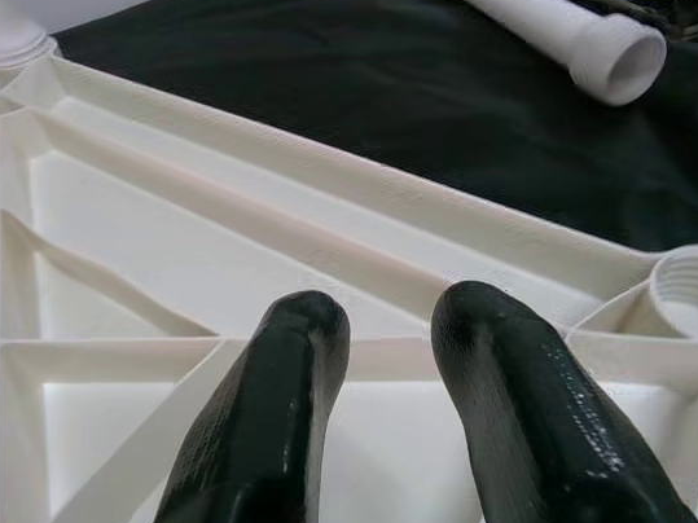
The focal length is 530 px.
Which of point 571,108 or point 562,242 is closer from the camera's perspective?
point 562,242

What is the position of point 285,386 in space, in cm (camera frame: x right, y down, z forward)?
(-0.8, 1.6, 6.6)

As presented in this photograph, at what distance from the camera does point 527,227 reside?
206 mm

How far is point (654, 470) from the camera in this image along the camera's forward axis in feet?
0.190

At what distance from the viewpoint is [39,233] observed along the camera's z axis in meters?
0.258

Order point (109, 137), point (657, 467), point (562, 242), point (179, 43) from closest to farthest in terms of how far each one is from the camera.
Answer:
point (657, 467), point (562, 242), point (109, 137), point (179, 43)

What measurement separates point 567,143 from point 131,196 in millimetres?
244

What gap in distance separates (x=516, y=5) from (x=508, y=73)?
0.070 m

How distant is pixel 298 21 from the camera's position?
43.3 cm

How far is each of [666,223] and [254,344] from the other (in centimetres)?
25.2

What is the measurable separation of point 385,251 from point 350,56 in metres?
0.225

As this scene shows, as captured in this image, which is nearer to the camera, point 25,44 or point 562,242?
point 562,242

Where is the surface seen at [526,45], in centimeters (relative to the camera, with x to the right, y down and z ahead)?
(12.6, -15.3, 37.4)

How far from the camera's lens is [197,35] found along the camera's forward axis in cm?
42.6

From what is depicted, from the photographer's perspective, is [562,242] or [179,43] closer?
[562,242]

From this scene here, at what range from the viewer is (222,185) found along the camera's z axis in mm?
254

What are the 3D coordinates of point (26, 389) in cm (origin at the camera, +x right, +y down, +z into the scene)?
(-12.5, 5.0, 20.1)

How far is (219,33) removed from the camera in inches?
16.87

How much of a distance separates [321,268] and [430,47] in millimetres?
239

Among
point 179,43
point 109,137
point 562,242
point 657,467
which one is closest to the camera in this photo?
point 657,467

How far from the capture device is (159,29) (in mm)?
434

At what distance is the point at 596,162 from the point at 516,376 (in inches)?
10.27

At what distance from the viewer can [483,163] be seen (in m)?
0.293
